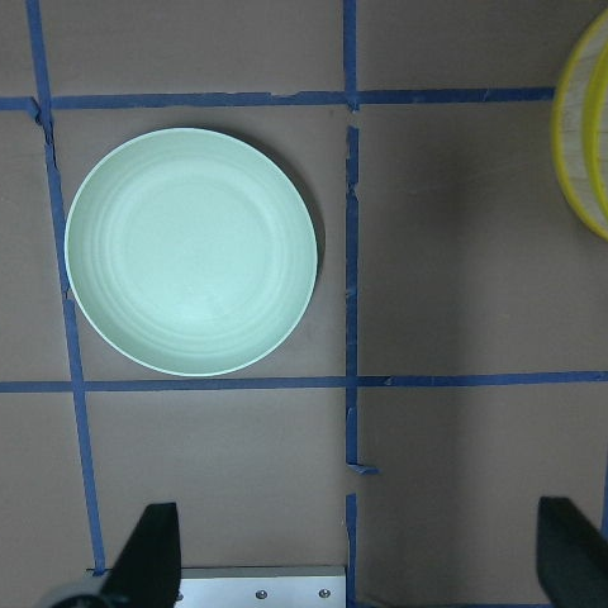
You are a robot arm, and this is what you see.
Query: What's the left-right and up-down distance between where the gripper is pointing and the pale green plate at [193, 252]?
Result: 11.1 cm to the left / 6.4 cm up
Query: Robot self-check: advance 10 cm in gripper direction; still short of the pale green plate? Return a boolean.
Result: True
